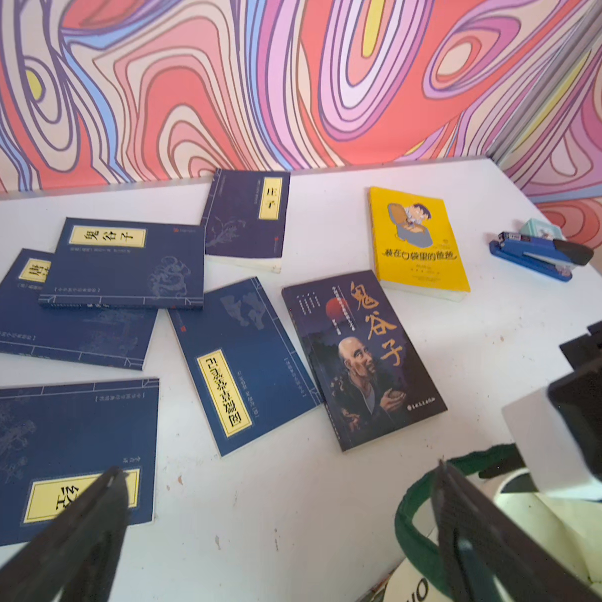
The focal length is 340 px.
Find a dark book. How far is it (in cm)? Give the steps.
Position in the image: (373, 381)
Edge pixels: (334, 277), (394, 430)
Size in pixels = sqrt((394 - 334)^2 + (430 - 277)^2) = 164 px
Physical size: about 21.2 cm
Depth = focal length * physical size / size in pixels = 340 * 21.2 / 164 = 44.0 cm
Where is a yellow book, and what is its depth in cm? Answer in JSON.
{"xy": [414, 241], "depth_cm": 56.9}
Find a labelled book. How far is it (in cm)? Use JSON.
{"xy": [86, 335], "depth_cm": 39.0}
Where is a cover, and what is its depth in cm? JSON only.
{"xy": [36, 440], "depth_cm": 33.0}
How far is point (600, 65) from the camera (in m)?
0.63
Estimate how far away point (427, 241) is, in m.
0.57
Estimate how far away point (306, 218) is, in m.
0.57
